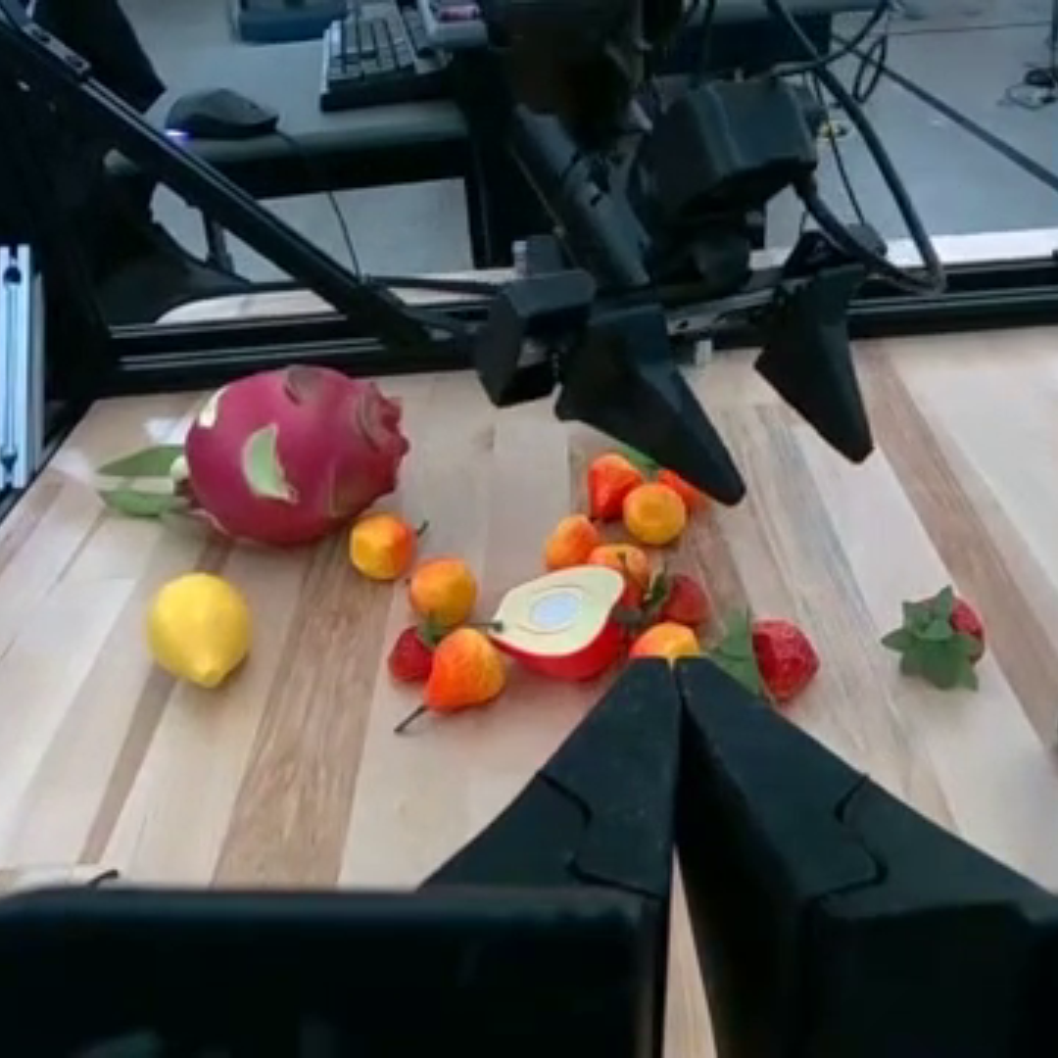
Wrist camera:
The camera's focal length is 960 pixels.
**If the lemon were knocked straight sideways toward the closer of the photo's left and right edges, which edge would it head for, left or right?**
Left.

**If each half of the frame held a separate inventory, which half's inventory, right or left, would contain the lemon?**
Left.

